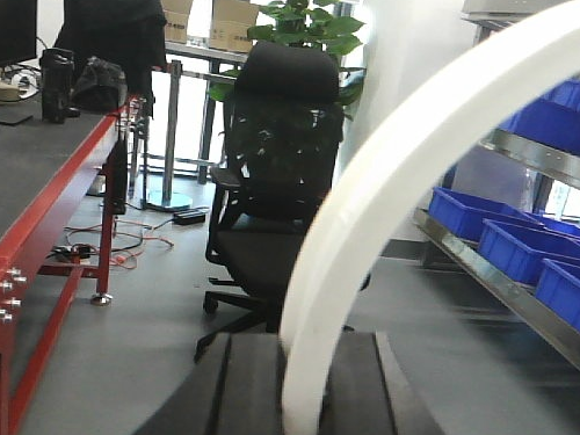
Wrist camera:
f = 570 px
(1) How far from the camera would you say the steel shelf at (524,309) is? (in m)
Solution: 2.09 meters.
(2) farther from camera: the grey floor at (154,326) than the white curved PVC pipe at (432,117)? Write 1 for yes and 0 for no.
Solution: 1
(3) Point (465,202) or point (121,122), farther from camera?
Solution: Point (465,202).
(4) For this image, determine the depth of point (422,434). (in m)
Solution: 0.08 meters.
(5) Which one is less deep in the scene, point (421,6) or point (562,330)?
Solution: Point (562,330).
